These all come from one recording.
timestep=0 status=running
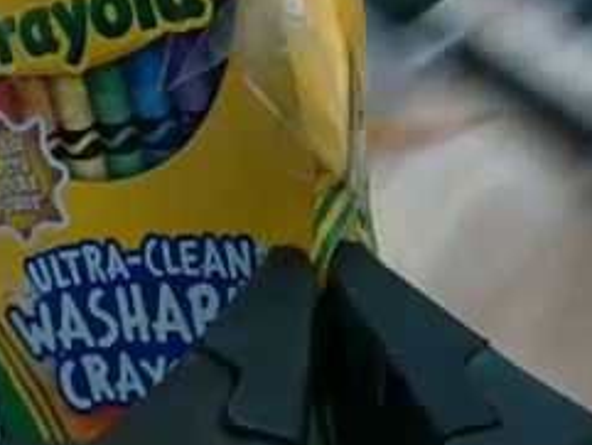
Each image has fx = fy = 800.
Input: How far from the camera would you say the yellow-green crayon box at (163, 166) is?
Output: 0.113 m
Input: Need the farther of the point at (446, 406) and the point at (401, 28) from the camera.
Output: the point at (401, 28)
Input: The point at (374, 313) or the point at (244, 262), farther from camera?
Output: the point at (244, 262)
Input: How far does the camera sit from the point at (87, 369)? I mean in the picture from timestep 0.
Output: 0.122 m
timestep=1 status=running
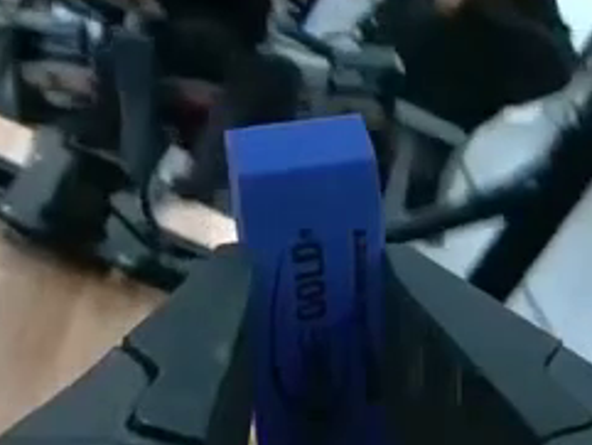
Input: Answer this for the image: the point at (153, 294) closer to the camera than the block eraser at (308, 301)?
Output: no
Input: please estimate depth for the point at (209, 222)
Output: 0.856 m
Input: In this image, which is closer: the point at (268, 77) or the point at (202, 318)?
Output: the point at (202, 318)
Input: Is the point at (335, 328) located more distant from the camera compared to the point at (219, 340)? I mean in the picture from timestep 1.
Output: yes
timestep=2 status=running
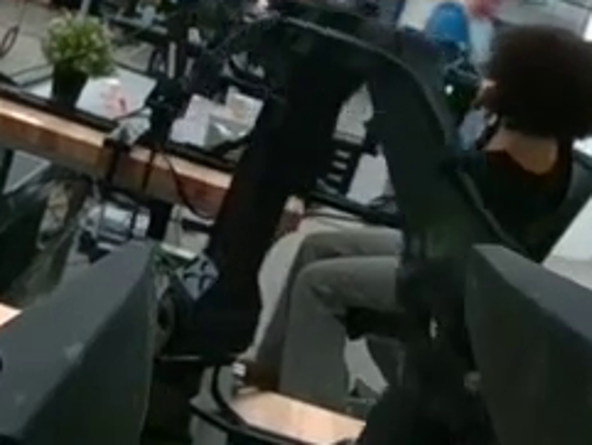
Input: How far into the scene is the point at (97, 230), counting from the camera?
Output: 2.797 m
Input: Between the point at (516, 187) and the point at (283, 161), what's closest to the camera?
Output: the point at (516, 187)
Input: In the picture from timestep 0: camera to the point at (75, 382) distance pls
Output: 0.123 m
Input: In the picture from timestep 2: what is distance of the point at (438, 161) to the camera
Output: 0.568 m
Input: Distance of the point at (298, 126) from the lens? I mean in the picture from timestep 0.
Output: 0.105 m
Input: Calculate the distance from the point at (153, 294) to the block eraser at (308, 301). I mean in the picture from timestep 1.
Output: 0.648 m
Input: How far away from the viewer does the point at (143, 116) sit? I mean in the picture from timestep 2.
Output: 1.905 m
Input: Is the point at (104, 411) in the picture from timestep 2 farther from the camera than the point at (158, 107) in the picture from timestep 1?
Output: no
